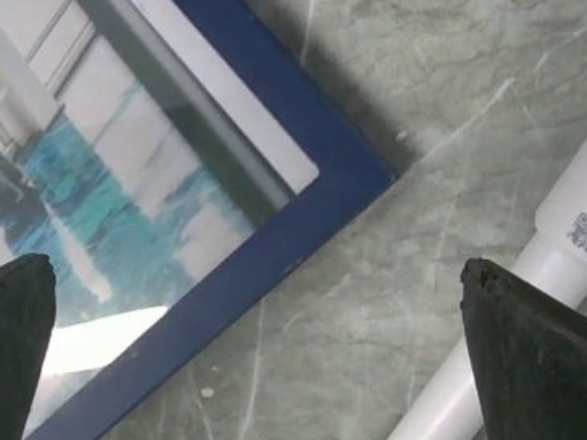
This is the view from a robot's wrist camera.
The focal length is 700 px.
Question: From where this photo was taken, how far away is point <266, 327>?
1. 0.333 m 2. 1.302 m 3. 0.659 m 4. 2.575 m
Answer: 1.

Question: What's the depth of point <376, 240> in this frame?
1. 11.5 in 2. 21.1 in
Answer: 1.

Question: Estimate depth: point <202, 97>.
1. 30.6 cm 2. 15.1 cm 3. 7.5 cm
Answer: 1.

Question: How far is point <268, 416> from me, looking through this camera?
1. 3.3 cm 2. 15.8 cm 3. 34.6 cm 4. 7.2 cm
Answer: 3.

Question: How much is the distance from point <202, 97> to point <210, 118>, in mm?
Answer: 10 mm

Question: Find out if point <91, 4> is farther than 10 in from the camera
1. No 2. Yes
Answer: 2.

